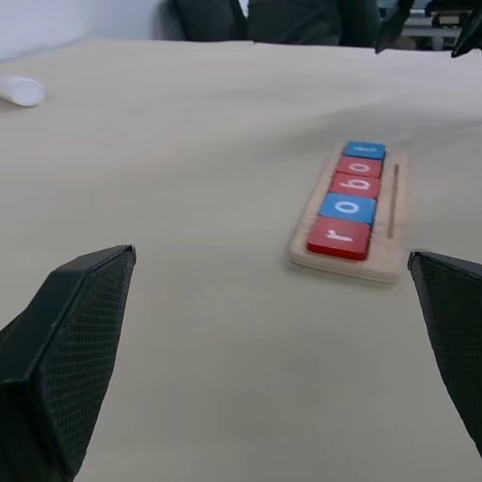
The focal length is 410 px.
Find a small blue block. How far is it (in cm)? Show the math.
Position in the image: (363, 150)
Opposite edges: (345, 147), (385, 152)
Apparent size = √((385 − 345)² + (152 − 147)²) = 40 px
Real size ≈ 3.3 cm
Depth = focal length × real size / apparent size = 410 × 3.3 / 40 = 33.8 cm
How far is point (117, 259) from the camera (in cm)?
8.9
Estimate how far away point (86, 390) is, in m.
0.071
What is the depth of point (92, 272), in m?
0.076
